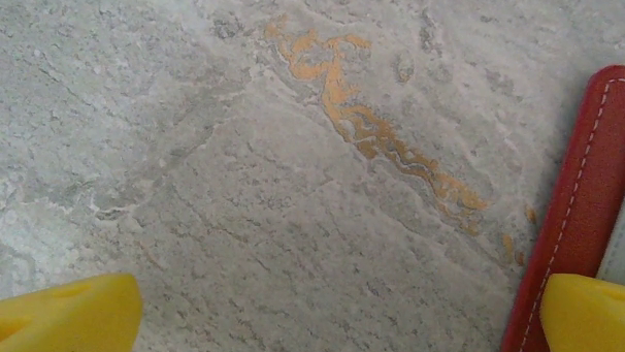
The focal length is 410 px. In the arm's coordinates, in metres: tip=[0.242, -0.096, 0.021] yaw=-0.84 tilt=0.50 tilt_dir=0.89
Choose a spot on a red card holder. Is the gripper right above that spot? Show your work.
Red card holder: pixel (622, 95)
Spot straight below the gripper: (343, 284)
Error right in the image ≈ 0.065 m
Error up in the image ≈ 0.046 m
Image right, in the arm's axes = (cos(yaw), sin(yaw)) = (cos(-0.84), sin(-0.84)) = (0.667, -0.745)
Image up, in the arm's axes = (-sin(yaw), cos(yaw)) = (0.745, 0.667)
Move = error right × image right + error up × image up = 0.065 × (0.667, -0.745) + 0.046 × (0.745, 0.667) = (0.078, -0.018) m
Goal = tip + move = (0.242, -0.096) + (0.078, -0.018) = (0.320, -0.114) m
Distance to move = √(0.078² + (-0.018)²) = 0.080 m
Lined up (within 0.02 m)? 0.080 ≥ 0.02, so no
